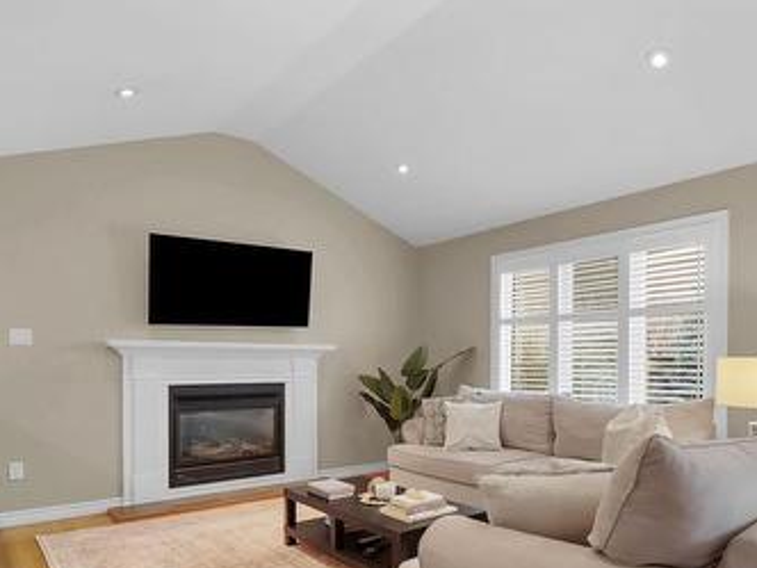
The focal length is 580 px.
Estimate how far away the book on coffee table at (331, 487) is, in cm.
351.8
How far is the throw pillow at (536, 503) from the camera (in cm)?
170.2
